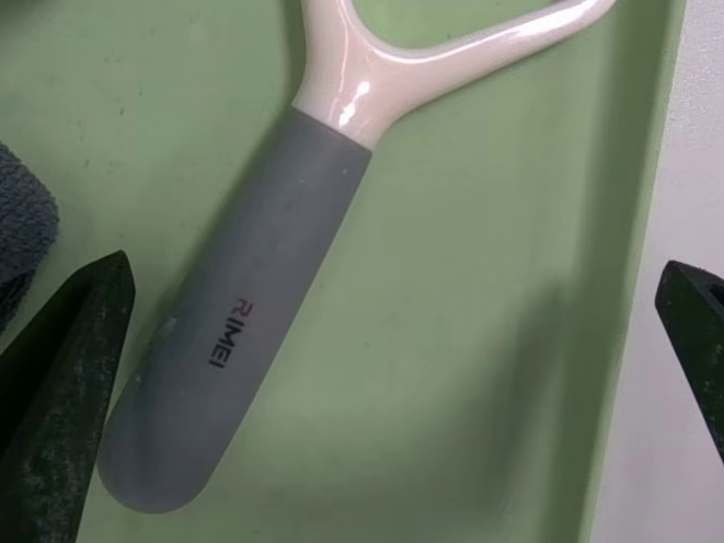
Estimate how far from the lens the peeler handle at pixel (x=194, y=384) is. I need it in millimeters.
131 mm.
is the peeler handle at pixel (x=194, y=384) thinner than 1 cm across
No.
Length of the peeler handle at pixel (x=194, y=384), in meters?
0.083 m.
